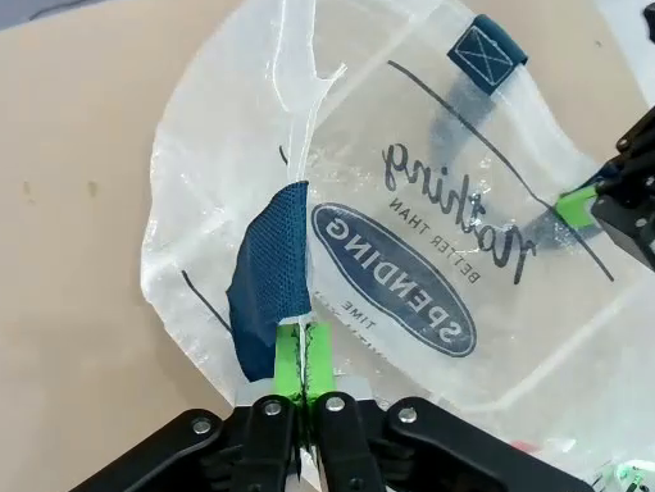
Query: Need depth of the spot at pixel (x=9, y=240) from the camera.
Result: 12.5 inches
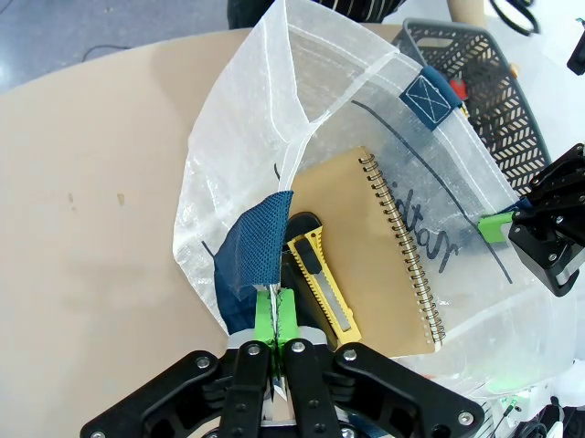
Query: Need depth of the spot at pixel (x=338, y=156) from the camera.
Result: 8.1 inches
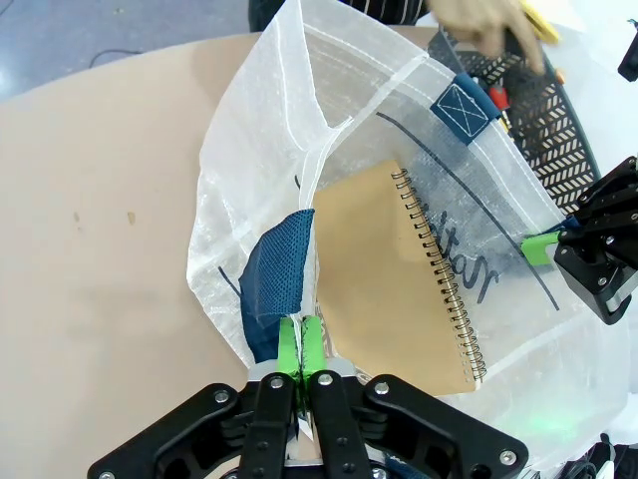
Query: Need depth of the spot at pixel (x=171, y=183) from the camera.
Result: 13.2 inches
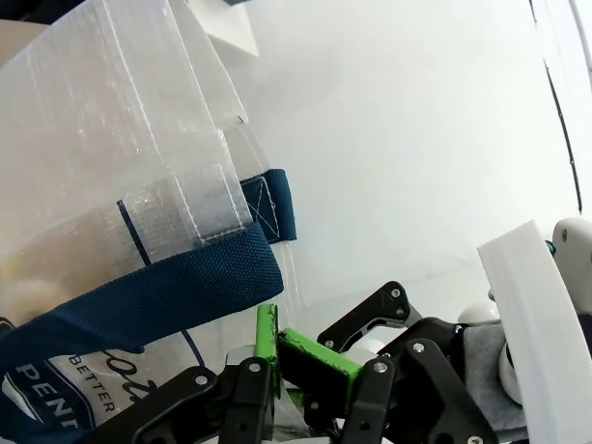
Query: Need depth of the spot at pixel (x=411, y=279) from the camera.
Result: 49.1 inches
